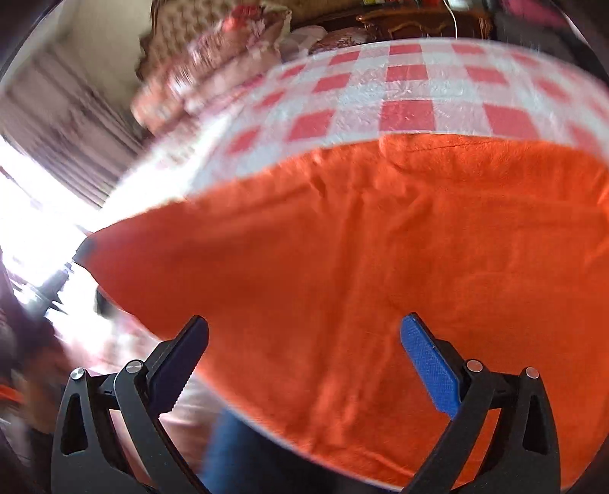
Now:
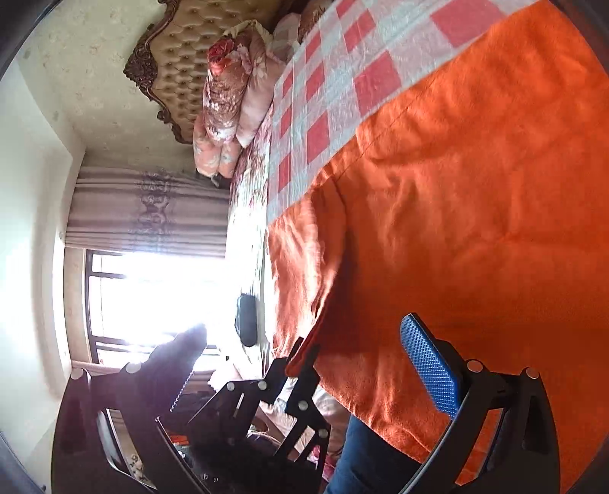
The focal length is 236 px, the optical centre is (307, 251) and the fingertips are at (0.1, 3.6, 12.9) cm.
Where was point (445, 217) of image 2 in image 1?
[457, 239]
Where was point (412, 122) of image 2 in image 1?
[453, 157]
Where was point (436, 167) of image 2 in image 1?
[460, 198]
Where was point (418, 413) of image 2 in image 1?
[388, 433]
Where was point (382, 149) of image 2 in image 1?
[410, 162]
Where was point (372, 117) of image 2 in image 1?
[408, 135]
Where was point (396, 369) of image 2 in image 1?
[363, 379]
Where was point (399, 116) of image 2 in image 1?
[444, 147]
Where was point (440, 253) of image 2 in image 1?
[443, 266]
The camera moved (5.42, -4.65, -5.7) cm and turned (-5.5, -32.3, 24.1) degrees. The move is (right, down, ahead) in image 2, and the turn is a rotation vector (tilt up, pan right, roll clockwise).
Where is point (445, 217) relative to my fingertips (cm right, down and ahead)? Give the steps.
In image 1: (457, 239)
Lens distortion: too large to triangulate
Depth by eye ≈ 11.2 cm
Right of the camera ≈ 7.6 cm
Down from the camera ≈ -1.9 cm
Offset = (right, down, depth) − fingertips = (7.6, -1.9, 11.2) − (0.1, 3.6, 12.9) = (7.5, -5.5, -1.7) cm
Between the fingers? no
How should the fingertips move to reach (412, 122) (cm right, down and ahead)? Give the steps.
In image 1: (453, 157)
Lens distortion: too large to triangulate
Depth by eye ≈ 11.4 cm
Right of the camera ≈ 6.2 cm
Down from the camera ≈ -7.6 cm
Offset = (right, down, depth) − fingertips = (6.2, -7.6, 11.4) − (0.1, 3.6, 12.9) = (6.1, -11.2, -1.5) cm
Between the fingers? no
